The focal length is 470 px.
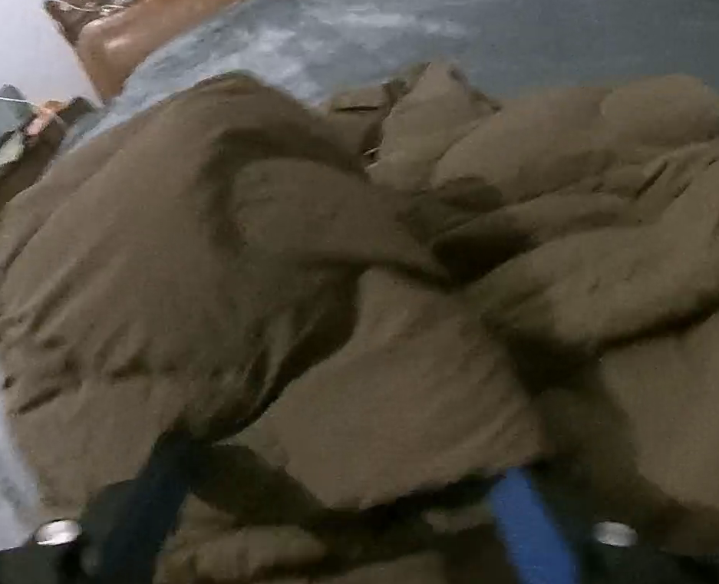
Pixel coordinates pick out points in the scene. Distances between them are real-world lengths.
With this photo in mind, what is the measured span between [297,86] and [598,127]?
0.672 m

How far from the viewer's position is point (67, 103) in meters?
1.702

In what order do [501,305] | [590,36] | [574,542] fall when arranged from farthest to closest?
[590,36], [501,305], [574,542]

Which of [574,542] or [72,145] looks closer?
[574,542]

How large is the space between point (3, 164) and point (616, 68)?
202.2 centimetres

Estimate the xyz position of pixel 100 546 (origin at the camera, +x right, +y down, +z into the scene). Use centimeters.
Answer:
(-4.3, 4.2, 6.2)

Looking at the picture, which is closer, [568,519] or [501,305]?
[568,519]

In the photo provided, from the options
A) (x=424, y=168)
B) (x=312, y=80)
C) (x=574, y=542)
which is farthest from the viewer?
(x=312, y=80)

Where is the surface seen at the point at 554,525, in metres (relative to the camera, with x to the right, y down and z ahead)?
(0.034, 0.040, 0.070)

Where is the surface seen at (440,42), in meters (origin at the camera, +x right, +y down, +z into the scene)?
(0.142, -0.429, 0.727)

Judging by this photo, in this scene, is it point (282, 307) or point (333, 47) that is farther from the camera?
point (333, 47)

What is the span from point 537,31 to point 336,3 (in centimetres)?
75.3

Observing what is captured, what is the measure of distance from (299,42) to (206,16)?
2.741ft

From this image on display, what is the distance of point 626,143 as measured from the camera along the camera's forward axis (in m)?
0.257

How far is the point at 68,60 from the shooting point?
1.666 m

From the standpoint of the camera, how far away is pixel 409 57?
0.728m

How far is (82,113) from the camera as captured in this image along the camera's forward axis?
1752mm

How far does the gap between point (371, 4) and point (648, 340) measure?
1.164m

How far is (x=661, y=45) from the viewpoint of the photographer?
1.610ft

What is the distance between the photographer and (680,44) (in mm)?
477

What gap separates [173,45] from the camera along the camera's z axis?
4.597ft

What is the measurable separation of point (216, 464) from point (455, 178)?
0.765 feet

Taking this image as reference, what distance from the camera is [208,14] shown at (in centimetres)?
156.9
